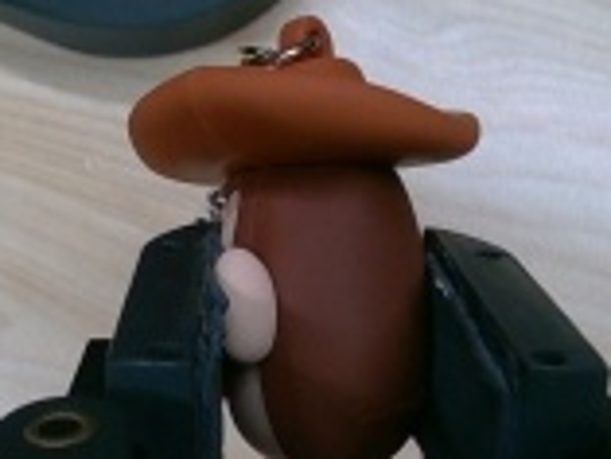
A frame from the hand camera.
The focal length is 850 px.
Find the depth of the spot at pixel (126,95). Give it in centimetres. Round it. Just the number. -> 29
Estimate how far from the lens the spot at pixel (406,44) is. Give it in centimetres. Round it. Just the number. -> 30
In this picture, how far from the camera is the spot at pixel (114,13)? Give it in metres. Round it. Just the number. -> 0.29
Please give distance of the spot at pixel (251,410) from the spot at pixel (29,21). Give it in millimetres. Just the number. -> 221
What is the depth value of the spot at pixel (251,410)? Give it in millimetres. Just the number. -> 91
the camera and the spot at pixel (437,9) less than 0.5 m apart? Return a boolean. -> true
